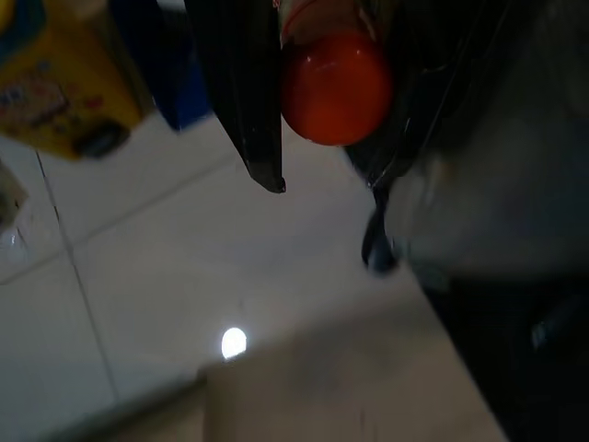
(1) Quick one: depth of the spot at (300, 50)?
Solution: ~7.3 centimeters
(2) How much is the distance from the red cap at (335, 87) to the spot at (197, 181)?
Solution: ~65.6 centimeters
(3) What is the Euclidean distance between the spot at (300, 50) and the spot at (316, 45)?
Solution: ~0.3 centimeters
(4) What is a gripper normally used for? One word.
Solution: Grasping
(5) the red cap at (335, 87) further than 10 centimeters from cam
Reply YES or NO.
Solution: NO
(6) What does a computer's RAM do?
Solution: It temporarily holds the data and programs the computer is currently using.
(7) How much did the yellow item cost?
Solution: Can't tell from the photo.
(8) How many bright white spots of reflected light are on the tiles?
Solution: One.
